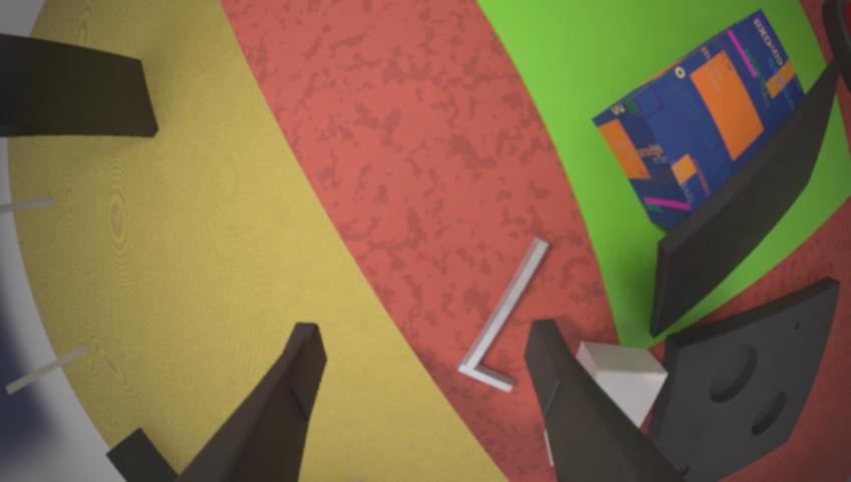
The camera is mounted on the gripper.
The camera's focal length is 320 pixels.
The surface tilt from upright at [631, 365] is 0 degrees.
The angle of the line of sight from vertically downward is 14 degrees.
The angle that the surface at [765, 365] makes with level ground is 0 degrees.
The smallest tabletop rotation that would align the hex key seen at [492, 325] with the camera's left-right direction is 65 degrees.
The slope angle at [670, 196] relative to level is 90 degrees.
